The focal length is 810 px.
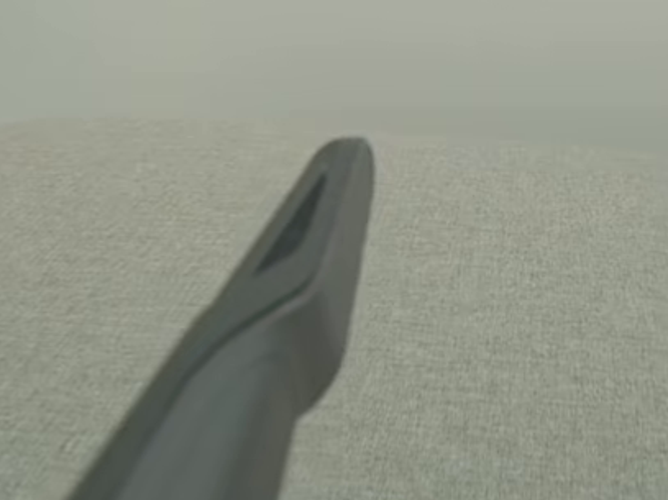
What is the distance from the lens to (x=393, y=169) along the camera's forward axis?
1.381ft

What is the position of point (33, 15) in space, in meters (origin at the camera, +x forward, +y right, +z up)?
(0.842, -0.285, 0.229)

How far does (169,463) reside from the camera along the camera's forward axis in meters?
0.07

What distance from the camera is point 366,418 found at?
0.28 metres

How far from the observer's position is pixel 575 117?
0.73 metres

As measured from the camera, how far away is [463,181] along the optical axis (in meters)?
0.41

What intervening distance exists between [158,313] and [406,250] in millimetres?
99

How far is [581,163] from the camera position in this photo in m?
0.41

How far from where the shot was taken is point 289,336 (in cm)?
8.2

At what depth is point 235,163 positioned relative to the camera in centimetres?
44.5

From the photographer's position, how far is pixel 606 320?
0.988 ft

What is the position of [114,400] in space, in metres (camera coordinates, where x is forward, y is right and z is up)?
(0.301, -0.069, -0.048)

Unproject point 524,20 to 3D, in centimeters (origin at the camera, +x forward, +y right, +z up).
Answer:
(68.8, 16.5, 20.3)
